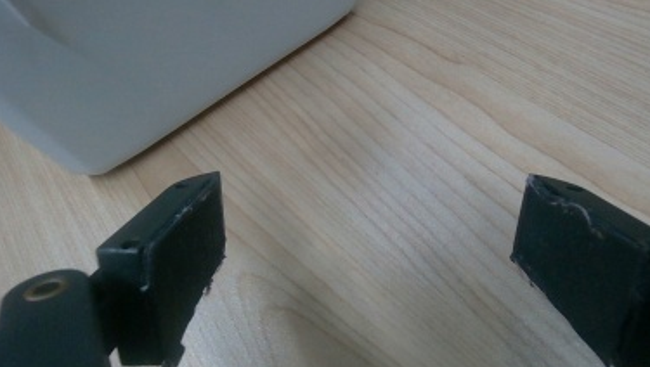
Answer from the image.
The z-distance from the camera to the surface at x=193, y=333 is 12.2 cm.
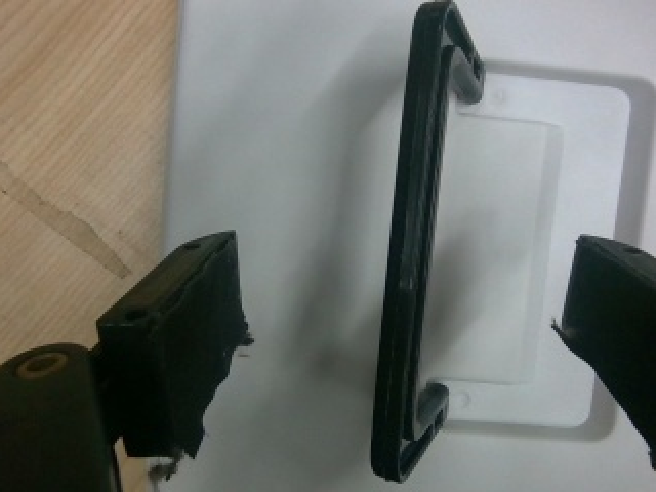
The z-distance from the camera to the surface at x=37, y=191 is 16.6 cm.
